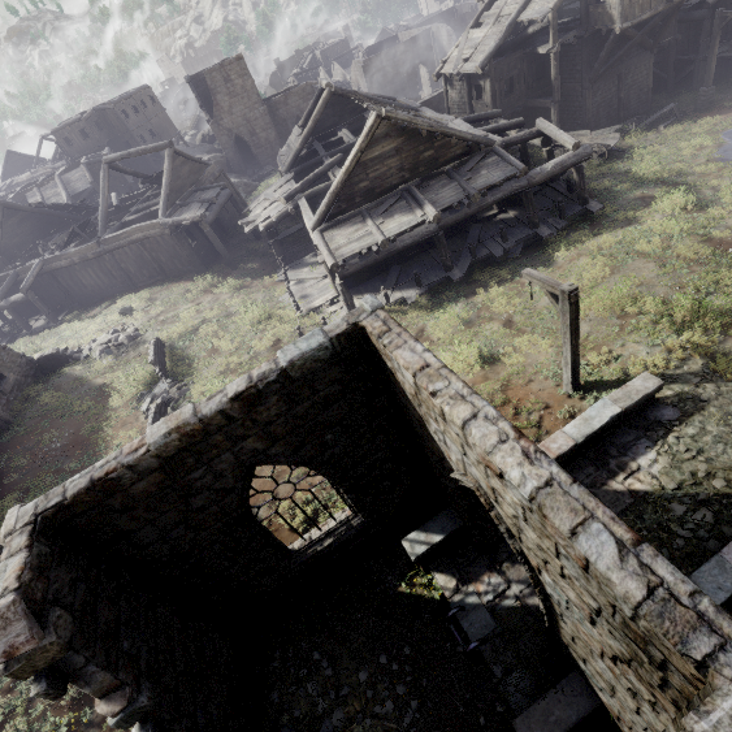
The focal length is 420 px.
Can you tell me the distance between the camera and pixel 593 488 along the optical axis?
857 cm

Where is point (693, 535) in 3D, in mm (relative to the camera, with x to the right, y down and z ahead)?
(5675, 2918, 7176)

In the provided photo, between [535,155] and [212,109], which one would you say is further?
[212,109]

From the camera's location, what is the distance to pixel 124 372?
18.2 meters

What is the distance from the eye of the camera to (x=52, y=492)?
591cm

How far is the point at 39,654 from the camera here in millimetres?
4786

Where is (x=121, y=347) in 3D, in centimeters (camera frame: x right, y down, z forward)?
(-1144, -88, 1964)

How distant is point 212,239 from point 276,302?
637 centimetres

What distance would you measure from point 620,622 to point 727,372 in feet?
28.3

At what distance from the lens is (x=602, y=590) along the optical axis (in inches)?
130

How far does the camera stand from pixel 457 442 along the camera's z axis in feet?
16.3

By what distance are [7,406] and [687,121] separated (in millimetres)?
36695

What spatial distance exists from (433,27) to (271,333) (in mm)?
52614

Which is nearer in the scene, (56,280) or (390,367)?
(390,367)

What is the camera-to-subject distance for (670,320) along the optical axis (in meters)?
10.7

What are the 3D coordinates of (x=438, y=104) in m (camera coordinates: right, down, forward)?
(6.54, -23.46, 36.77)

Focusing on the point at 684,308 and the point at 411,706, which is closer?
the point at 411,706

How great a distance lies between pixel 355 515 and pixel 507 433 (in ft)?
18.7

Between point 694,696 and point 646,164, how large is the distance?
22411mm

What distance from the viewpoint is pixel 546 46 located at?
23.0m

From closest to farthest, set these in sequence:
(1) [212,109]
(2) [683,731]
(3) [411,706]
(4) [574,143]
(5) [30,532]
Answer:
(2) [683,731] → (5) [30,532] → (3) [411,706] → (4) [574,143] → (1) [212,109]

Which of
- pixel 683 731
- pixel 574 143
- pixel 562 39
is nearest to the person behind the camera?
pixel 683 731

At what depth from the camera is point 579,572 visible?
11.7 ft
